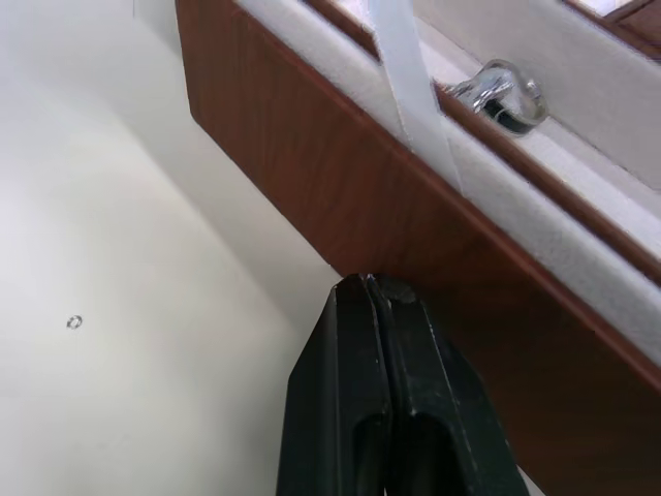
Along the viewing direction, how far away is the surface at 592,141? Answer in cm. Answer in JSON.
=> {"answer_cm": 13.8}
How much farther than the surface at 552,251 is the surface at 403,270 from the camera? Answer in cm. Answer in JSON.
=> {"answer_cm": 2.3}
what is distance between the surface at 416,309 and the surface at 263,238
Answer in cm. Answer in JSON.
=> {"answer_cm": 6.7}
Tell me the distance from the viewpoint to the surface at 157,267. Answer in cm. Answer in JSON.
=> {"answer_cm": 11.8}
